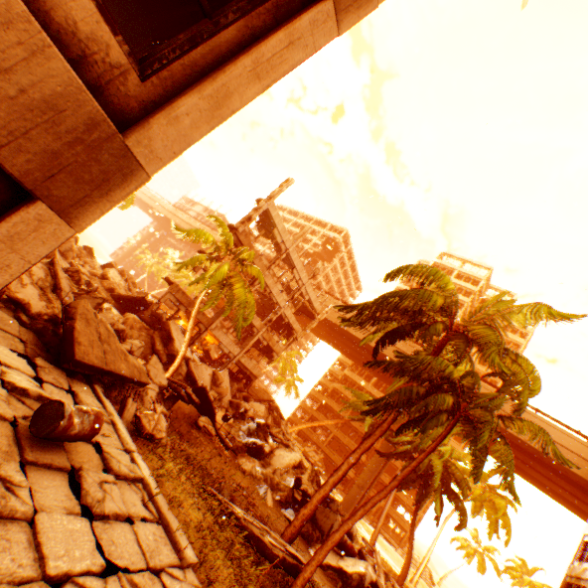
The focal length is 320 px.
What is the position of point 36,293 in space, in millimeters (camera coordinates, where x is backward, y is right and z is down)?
(-8901, -7236, -20)

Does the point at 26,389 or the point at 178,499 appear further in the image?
the point at 178,499

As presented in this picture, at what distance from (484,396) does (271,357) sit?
26.7 metres

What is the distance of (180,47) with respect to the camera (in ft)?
7.72

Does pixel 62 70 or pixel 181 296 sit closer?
pixel 62 70

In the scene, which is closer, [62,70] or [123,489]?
[62,70]

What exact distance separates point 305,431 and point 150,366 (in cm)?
4520

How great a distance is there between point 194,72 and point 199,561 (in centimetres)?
716

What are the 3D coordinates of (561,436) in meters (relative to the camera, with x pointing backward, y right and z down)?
(-29.14, 24.18, 12.85)

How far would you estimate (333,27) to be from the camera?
298 centimetres

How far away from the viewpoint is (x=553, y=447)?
9.02 metres

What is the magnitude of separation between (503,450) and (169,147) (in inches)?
435

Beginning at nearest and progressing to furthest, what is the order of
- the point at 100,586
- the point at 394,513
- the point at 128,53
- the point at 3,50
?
1. the point at 3,50
2. the point at 128,53
3. the point at 100,586
4. the point at 394,513

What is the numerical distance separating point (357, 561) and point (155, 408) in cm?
1115

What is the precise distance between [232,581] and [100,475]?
3.41m

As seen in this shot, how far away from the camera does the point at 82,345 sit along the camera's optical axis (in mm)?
7870

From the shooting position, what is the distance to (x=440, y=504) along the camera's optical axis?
77.9ft

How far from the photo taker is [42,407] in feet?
16.1

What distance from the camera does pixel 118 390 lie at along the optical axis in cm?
933

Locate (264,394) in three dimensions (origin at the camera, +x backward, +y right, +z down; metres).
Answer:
(-35.19, -3.22, 11.04)

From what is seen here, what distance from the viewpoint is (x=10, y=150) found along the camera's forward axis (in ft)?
6.03

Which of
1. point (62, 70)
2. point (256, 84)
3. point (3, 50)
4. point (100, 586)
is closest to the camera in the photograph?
point (3, 50)

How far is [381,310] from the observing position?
12.6 metres
